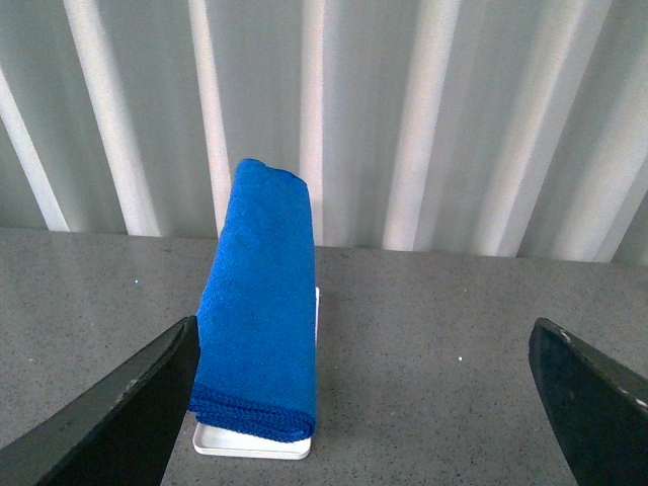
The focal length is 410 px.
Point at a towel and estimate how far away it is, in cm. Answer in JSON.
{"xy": [258, 303], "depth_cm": 33.4}
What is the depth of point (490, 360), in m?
0.47
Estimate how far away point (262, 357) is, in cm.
29.9
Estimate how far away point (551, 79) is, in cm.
52.6
